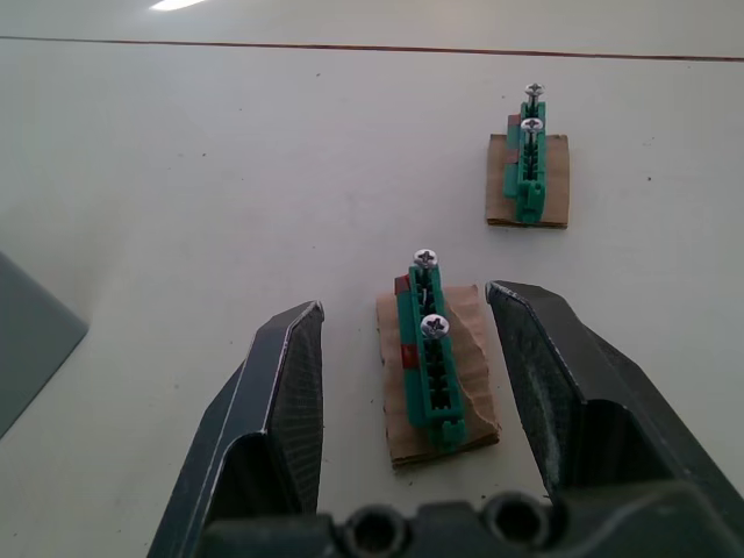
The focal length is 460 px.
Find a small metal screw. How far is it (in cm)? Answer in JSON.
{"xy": [435, 326], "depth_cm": 10.6}
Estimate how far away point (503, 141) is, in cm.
16.4
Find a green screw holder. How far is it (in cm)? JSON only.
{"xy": [430, 378], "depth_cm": 10.3}
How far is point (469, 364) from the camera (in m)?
0.112
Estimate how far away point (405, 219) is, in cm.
15.2
